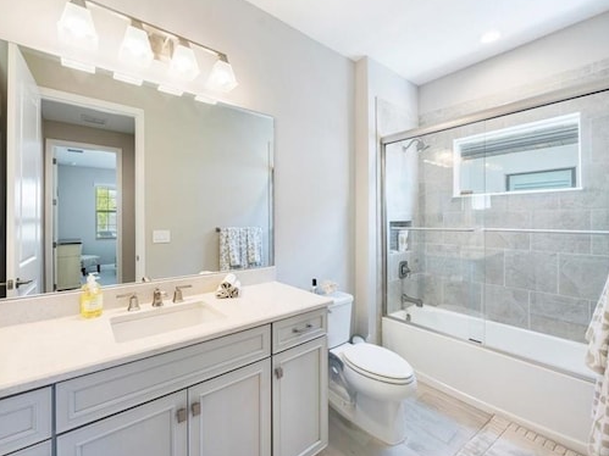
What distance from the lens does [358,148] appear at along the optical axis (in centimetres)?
255

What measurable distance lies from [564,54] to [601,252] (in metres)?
1.47

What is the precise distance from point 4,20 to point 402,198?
2870mm

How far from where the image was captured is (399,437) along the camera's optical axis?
67.3 inches

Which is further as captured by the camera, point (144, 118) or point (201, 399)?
point (144, 118)

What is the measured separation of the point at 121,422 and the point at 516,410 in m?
2.30

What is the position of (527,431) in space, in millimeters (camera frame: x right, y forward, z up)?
(1357, 1939, -1247)

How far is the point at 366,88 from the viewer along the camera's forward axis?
2.49 metres

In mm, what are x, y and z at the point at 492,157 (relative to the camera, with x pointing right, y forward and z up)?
(1644, 2716, 625)

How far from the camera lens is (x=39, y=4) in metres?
1.12

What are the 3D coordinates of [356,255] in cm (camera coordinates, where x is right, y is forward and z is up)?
(44, 256, -23)

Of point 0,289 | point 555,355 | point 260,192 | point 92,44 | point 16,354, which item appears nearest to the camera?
point 16,354

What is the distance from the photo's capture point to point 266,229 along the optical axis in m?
1.92

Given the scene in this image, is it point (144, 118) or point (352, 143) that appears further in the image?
point (352, 143)

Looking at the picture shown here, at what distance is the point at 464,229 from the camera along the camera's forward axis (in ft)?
9.27

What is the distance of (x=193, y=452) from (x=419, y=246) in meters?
2.56

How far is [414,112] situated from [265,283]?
2.39 m

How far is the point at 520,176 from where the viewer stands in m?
2.66

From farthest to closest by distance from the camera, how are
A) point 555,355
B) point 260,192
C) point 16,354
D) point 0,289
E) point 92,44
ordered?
point 555,355, point 260,192, point 92,44, point 0,289, point 16,354

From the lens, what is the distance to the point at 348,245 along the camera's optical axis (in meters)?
2.50

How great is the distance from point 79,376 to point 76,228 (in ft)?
2.47

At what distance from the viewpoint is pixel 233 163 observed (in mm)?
1766

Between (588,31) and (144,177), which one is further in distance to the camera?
(588,31)
